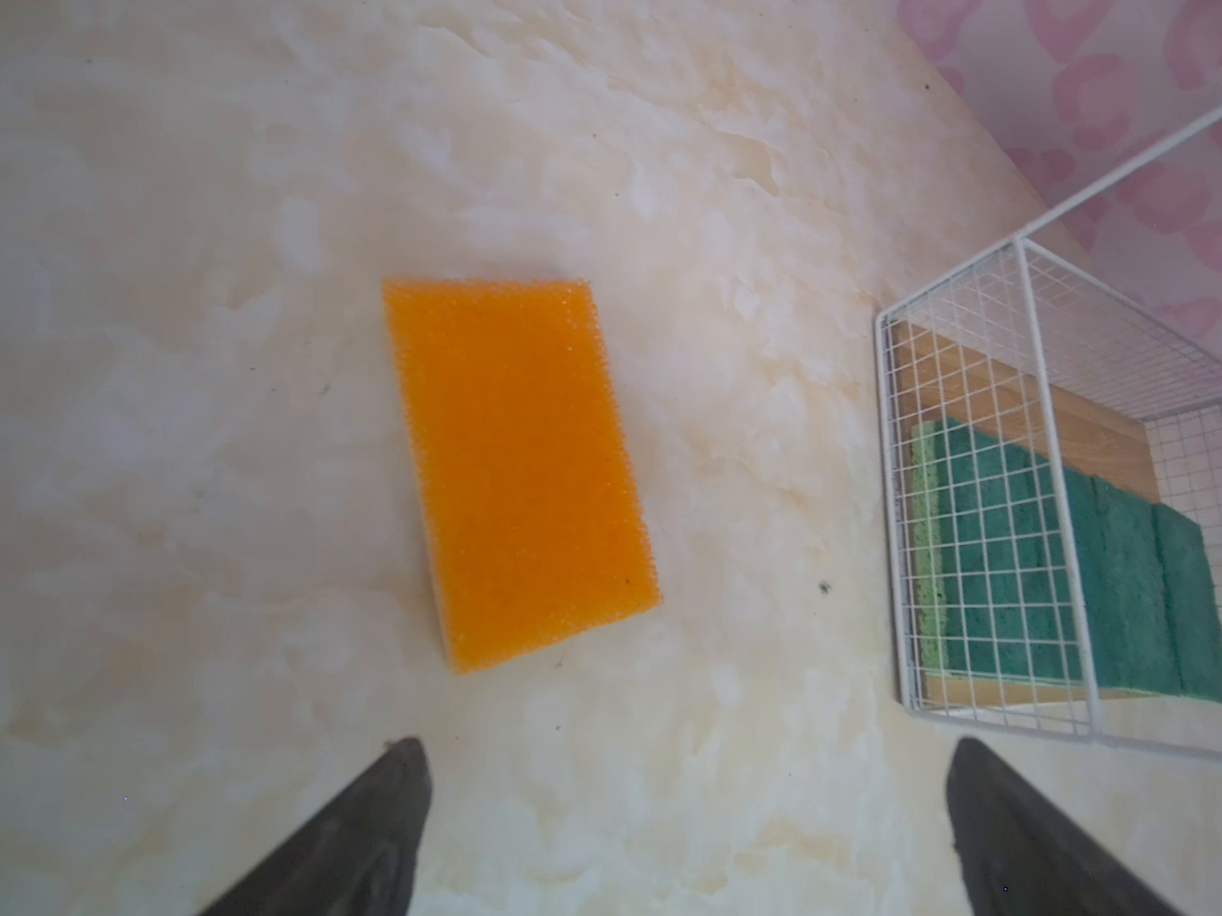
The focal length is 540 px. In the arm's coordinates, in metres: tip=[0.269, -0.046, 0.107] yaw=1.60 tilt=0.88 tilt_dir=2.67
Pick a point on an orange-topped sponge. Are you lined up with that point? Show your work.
Orange-topped sponge: at (534, 519)
Going straight down, the gripper lands at: (523, 706)
Error right in the image ≈ -0.005 m (as if seen from straight overhead; perspective puts the point's pixel right of the landing spot)
Error up in the image ≈ 0.054 m
Image right, in the arm's axes = (cos(yaw), sin(yaw)) = (cos(1.60), sin(1.60)) = (-0.029, 1.000)
Image up, in the arm's axes = (-sin(yaw), cos(yaw)) = (-1.000, -0.029)
Move = error right * image right + error up * image up = -0.005 * (-0.029, 1.000) + 0.054 * (-1.000, -0.029) = (-0.054, -0.007) m
Goal = tip + move = (0.269, -0.046) + (-0.054, -0.007) = (0.215, -0.053) m
Length of the move = sqrt((-0.054)^2 + (-0.007)^2) = 0.054 m
Lined up (within 0.02 m)? 0.054 >= 0.02, so no
